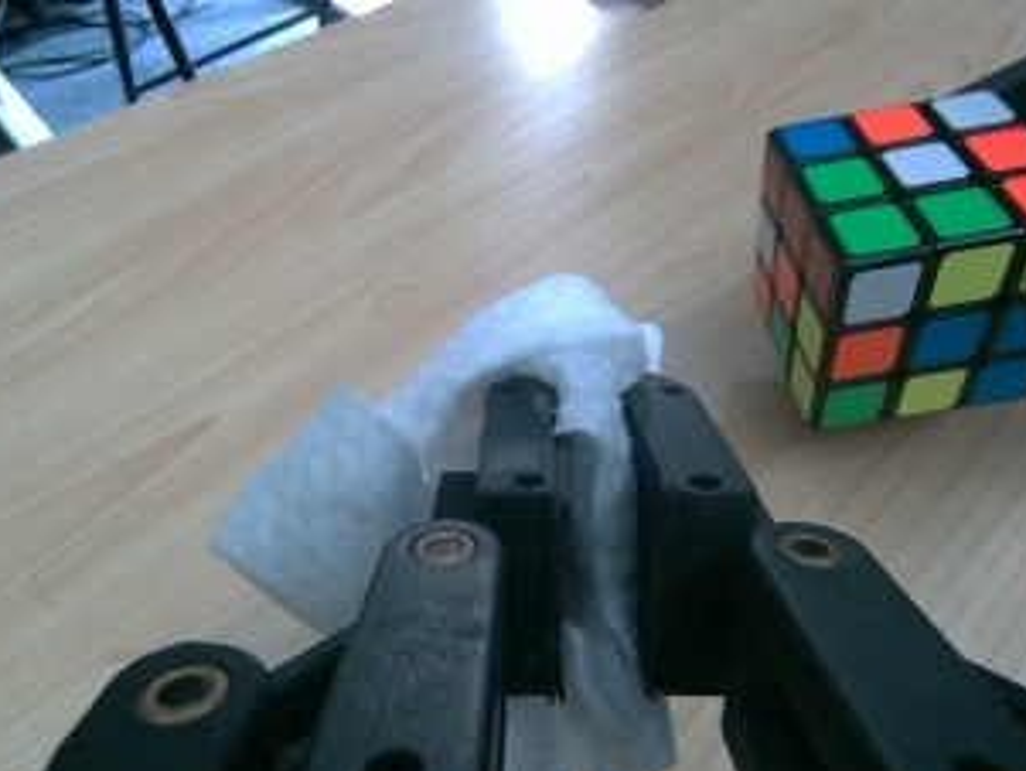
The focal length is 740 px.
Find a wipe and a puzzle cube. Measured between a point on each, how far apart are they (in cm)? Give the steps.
Wipe: pixel (342, 489), depth: about 10.0 cm
Puzzle cube: pixel (922, 202), depth: about 16.0 cm
Gap across the image: about 12.6 cm
Depth gap = 16.0 - 10.0 = 6.0 cm
Distance = sqrt(gap across the image^2 + depth gap^2) = sqrt(12.6^2 + 6.0^2) = 14.0 cm
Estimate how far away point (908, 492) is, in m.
0.209
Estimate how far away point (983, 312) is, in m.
0.163
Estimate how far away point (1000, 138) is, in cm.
16.9
